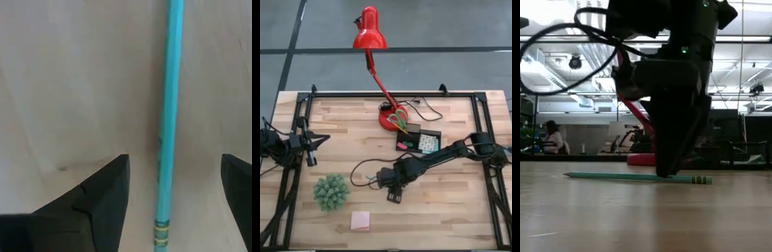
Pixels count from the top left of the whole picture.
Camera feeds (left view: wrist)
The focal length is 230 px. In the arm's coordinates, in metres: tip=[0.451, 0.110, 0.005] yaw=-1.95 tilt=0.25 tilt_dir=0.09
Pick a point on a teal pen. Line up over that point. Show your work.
Teal pen: at (169, 105)
Spot straight below the gripper: (181, 158)
Error right in the picture ≈ -0.007 m
Error up in the picture ≈ 0.027 m
Picture right, in the arm's axes = (cos(yaw), sin(yaw)) = (cos(-1.95), sin(-1.95)) = (-0.370, -0.929)
Picture up, in the arm's axes = (-sin(yaw), cos(yaw)) = (0.929, -0.370)
Move = error right × picture right + error up × picture up = -0.007 × (-0.370, -0.929) + 0.027 × (0.929, -0.370) = (0.028, -0.003) m
Target = tip + move = (0.451, 0.110) + (0.028, -0.003) = (0.479, 0.107) m
Length of the move = √(0.028² + (-0.003)²) = 0.028 m
Lined up before moving (within 0.02 m)? 0.028 ≥ 0.02, so no
